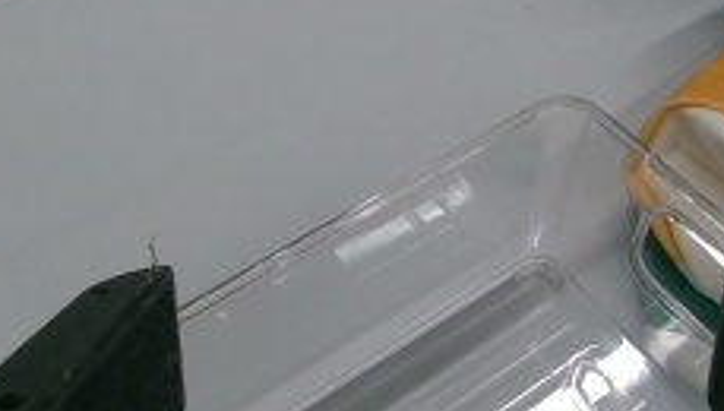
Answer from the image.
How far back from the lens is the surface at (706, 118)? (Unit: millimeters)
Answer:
202 millimeters
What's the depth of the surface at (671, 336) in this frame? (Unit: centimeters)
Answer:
21.1 centimeters
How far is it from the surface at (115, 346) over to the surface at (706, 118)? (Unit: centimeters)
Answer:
18.4 centimeters
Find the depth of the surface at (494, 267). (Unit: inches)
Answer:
9.4 inches
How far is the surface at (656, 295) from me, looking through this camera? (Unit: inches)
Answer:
8.6 inches
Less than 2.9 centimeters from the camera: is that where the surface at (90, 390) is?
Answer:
no
